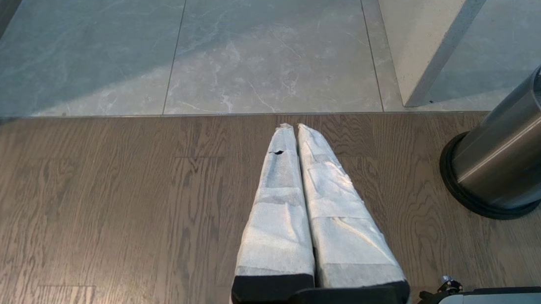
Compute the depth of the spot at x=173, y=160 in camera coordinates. approx. 32.1 inches
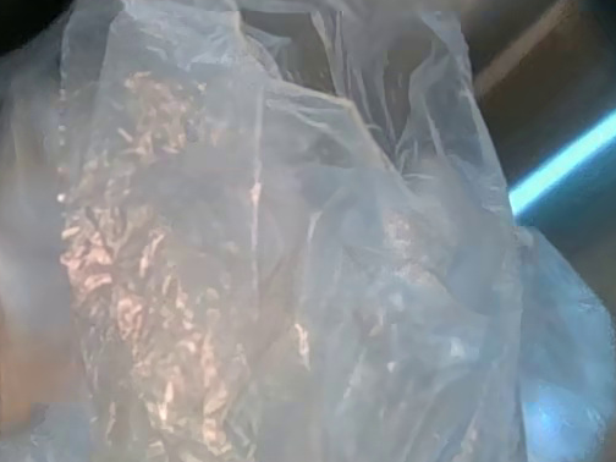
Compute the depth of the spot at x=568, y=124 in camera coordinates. approx. 22.3 inches
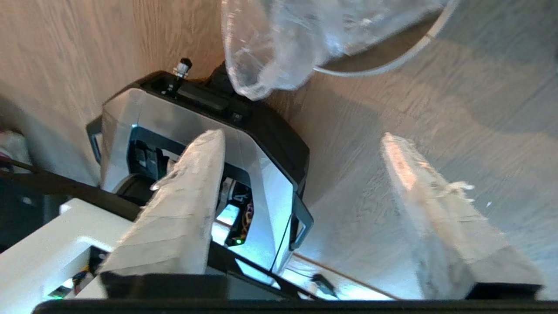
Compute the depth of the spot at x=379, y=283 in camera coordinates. approx. 40.3 inches
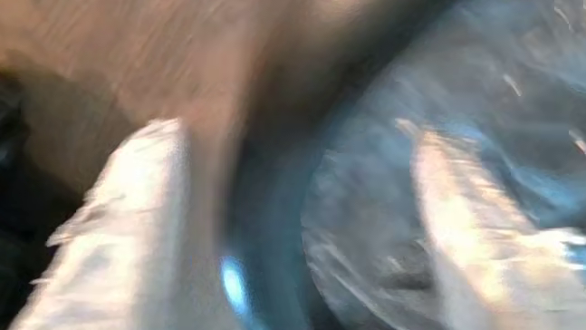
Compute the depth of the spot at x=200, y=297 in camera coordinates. approx. 24.5 inches
